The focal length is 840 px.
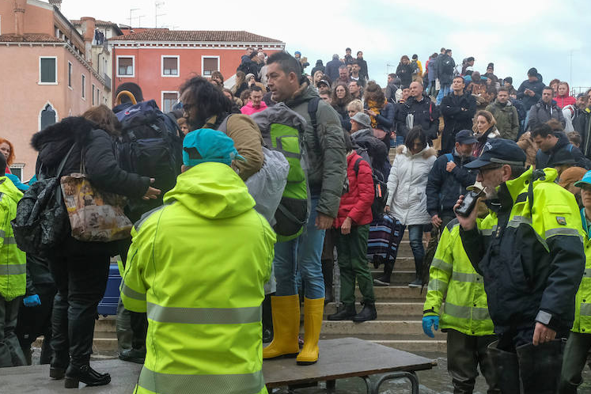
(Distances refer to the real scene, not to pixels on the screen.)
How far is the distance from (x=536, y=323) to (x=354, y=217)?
5.31 meters

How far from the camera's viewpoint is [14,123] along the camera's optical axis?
54.3 meters

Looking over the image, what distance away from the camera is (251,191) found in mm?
6153

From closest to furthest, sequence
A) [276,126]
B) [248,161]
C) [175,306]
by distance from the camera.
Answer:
[175,306] < [248,161] < [276,126]

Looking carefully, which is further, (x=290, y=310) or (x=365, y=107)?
(x=365, y=107)

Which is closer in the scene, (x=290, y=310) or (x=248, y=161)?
(x=248, y=161)

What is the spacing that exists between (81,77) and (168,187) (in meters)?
54.7

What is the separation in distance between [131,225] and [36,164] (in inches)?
35.4

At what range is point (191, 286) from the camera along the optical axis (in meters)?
3.90

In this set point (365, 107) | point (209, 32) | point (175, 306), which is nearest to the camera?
point (175, 306)

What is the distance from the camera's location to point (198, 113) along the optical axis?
6037mm

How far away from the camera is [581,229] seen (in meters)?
5.43

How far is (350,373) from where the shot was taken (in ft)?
22.4

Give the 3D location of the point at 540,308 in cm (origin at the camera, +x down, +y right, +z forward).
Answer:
(70, 155, 525)

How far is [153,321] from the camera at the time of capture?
400cm

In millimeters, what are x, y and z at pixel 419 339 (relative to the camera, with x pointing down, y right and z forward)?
(1787, 1564, 10471)

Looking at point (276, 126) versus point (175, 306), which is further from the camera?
point (276, 126)

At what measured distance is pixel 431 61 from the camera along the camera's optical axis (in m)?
24.8

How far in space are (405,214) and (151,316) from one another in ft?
27.2

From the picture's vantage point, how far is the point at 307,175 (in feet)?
25.0

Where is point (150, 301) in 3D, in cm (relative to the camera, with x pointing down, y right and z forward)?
(50, -69, 402)

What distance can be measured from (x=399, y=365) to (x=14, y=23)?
54071 mm

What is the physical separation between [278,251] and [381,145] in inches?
231
